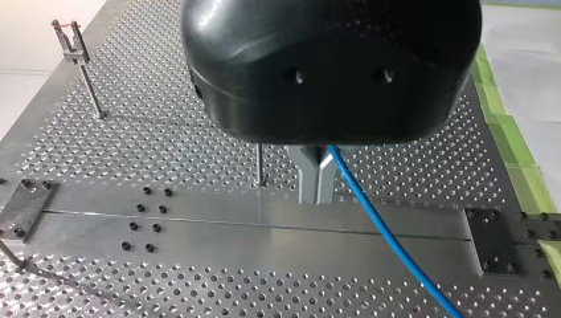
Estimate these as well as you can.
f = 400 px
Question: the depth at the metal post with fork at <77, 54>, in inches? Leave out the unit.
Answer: 23.1

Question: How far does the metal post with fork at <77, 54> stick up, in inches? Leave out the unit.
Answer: 6.2

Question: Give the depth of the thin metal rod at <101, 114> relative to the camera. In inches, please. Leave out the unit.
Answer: 26.5

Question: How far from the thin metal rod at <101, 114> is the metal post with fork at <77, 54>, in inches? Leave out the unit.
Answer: 4.5

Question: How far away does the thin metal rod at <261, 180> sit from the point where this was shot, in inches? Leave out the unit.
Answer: 23.2

